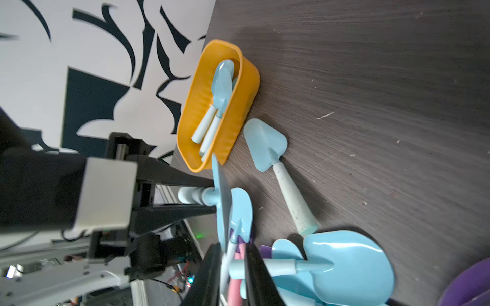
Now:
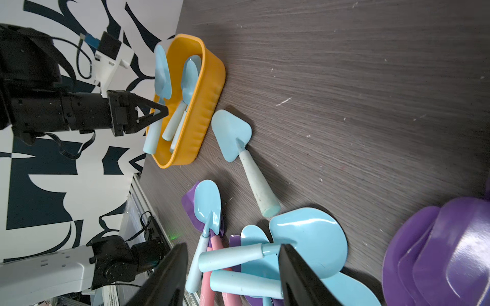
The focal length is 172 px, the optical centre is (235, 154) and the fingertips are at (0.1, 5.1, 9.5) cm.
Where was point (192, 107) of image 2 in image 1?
[225, 115]
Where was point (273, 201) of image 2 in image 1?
[311, 220]
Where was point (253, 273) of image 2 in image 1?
[285, 287]
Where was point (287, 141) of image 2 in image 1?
[327, 157]
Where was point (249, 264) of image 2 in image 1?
[280, 277]
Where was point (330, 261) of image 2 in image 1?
[372, 289]
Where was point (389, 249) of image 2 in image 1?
[448, 291]
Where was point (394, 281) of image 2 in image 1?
out of view
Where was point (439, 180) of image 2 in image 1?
out of view
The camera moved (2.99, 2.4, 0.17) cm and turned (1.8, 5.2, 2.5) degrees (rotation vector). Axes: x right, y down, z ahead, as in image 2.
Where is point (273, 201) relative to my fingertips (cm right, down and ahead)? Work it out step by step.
In image 1: (311, 220)
Lens distortion: small
Corrected for the turn = (311, 220) rotated by (-1.8, -5.2, -2.5) degrees = (297, 221)
Parallax in x = 297 - 273 = 24 px
Pixels from centre = 297 - 235 = 62 px
Depth = (focal length * move right - pixels from centre * move ahead) / parallax = (172 * 2.99 - 62 * 0.17) / 24 = (514.28 - 10.54) / 24 = 503.74 / 24 = 21.0 cm
Right of the camera ≈ 4.6 cm
Down from the camera ≈ 5.4 cm
From the fingertips = (right, down, depth) - fingertips = (4.6, 5.4, 21.0) - (0.1, 5.1, 9.5) = (4.5, 0.3, 11.5) cm
Would closing now pinch that exact spot? no
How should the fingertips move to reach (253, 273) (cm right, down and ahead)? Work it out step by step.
In image 1: (285, 287)
Lens distortion: small
Corrected for the turn = (285, 287) rotated by (-1.8, -5.2, -2.5) degrees = (275, 291)
Parallax in x = 275 - 253 = 22 px
Pixels from centre = 275 - 235 = 40 px
Depth = (focal length * move right - pixels from centre * move ahead) / parallax = (172 * 2.99 - 40 * 0.17) / 22 = (514.28 - 6.8) / 22 = 507.48 / 22 = 23.1 cm
Right of the camera ≈ 2.4 cm
Down from the camera ≈ 15.1 cm
From the fingertips = (right, down, depth) - fingertips = (2.4, 15.1, 23.1) - (0.1, 5.1, 9.5) = (2.3, 10.0, 13.6) cm
Would closing now pinch that exact spot? no
